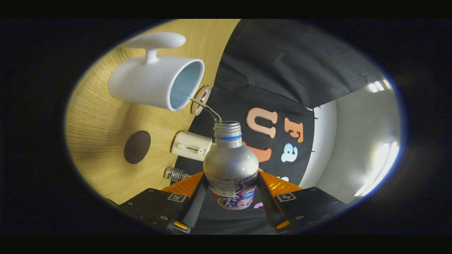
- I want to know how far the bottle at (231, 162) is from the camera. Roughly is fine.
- The camera is 0.11 m from the bottle at (231, 162).
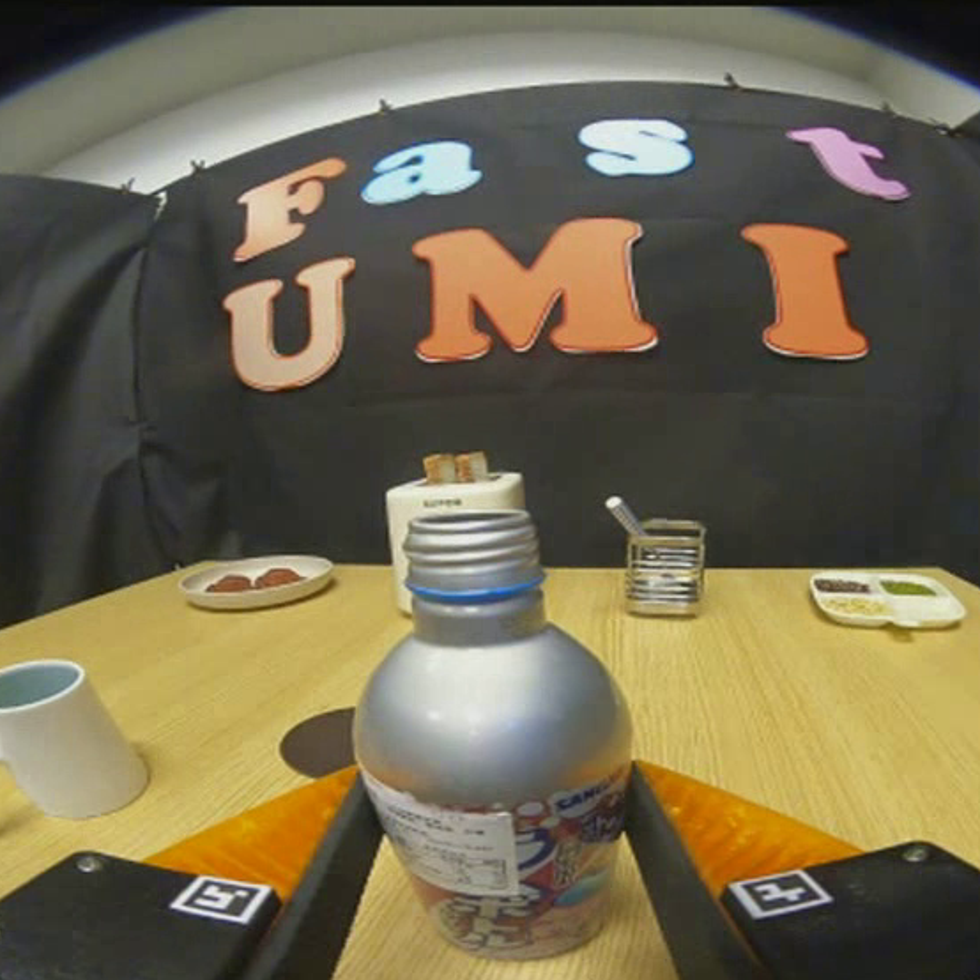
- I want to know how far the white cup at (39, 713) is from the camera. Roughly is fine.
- The camera is 0.20 m from the white cup at (39, 713).
